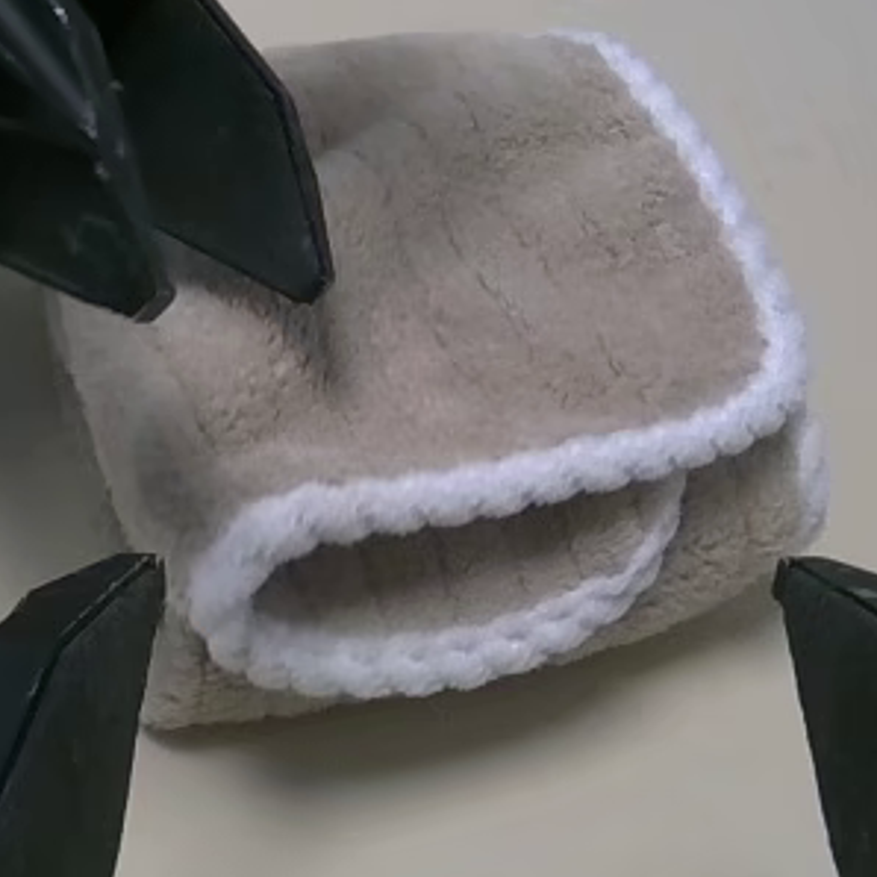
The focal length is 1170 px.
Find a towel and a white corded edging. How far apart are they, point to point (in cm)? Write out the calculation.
Towel: at (304, 460), depth ~ 16.9 cm
White corded edging: at (295, 657), depth ~ 16.8 cm
Offset across the image ~ 2.8 cm
Depth offset = 16.9 - 16.8 = 0.1 cm
Distance = sqrt(offset across the image**2 + depth offset**2) = sqrt(2.8**2 + 0.1**2) = 2.8 cm
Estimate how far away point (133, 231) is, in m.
0.130
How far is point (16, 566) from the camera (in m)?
0.202
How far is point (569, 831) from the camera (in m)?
0.194
